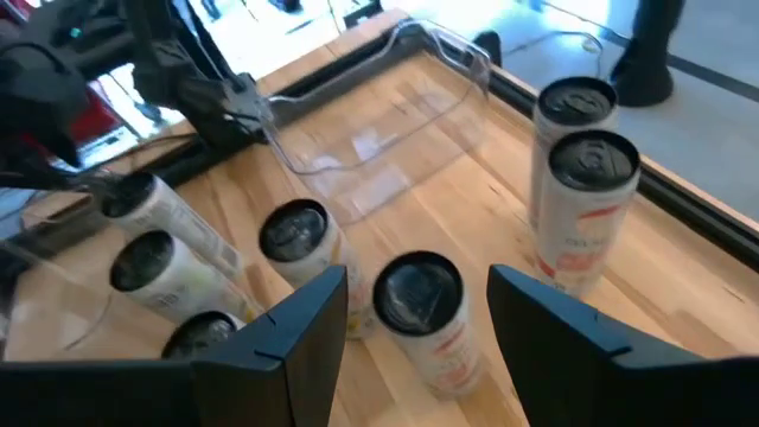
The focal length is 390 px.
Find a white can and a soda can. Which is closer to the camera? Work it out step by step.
White can: pixel (146, 208), depth ≈ 34.0 cm
Soda can: pixel (575, 106), depth ≈ 28.0 cm
Compare the depths: 28.0 < 34.0
Closer to the camera: soda can
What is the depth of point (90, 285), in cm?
51.5
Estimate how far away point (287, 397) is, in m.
0.06
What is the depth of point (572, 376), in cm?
6.7
